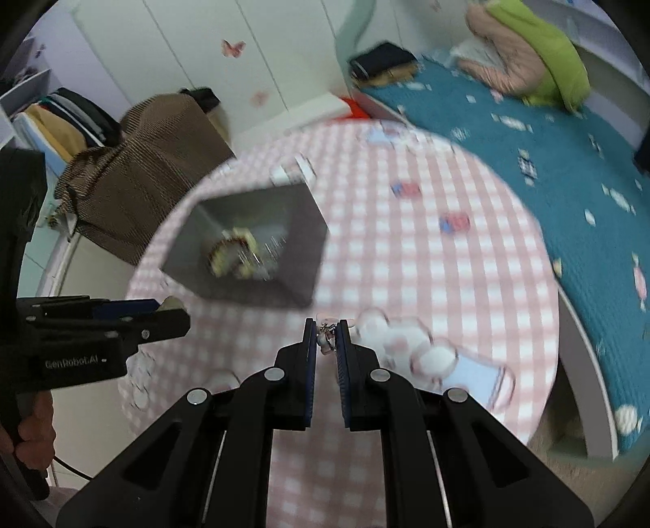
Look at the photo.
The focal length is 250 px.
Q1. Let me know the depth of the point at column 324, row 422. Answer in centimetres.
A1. 16.2 centimetres.

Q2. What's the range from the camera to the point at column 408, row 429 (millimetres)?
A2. 53 millimetres.

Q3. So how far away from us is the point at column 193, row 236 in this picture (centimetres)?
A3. 25.3 centimetres.

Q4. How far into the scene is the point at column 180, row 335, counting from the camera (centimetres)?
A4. 13.7 centimetres.

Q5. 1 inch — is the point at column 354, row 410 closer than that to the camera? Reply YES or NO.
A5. NO.

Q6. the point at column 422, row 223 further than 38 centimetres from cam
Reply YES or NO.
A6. NO.

